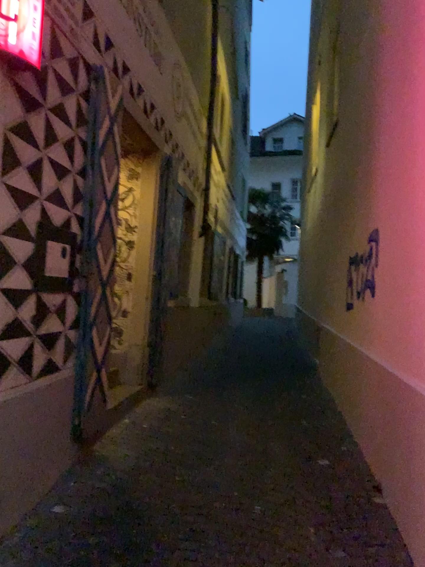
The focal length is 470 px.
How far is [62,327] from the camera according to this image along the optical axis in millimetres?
3000

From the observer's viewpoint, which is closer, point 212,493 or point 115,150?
point 212,493

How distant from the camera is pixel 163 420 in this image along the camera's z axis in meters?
4.44

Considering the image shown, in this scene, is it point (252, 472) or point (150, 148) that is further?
point (150, 148)

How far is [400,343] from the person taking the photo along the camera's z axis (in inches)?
118

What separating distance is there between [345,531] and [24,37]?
10.3 feet

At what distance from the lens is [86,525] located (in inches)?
102

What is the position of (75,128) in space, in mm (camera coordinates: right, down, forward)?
(-895, -976, 3074)

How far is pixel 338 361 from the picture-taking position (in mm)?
4941

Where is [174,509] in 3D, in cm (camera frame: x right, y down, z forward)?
(-22, 140, 283)

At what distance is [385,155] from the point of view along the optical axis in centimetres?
350

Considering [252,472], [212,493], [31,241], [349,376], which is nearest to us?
[31,241]

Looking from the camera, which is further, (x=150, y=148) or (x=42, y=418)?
(x=150, y=148)

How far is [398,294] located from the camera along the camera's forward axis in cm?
319

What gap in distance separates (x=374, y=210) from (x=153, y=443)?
2605 mm

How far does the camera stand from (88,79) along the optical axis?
3178 millimetres

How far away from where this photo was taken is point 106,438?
12.4ft

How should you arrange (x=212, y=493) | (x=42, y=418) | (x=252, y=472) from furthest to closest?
(x=252, y=472) > (x=212, y=493) > (x=42, y=418)

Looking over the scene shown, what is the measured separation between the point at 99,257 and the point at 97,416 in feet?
3.92

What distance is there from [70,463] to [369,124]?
3.38 metres

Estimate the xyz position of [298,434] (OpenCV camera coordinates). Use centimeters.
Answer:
(78, 140, 418)

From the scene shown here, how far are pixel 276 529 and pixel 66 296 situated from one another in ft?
6.20

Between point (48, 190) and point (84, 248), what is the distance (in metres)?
0.62
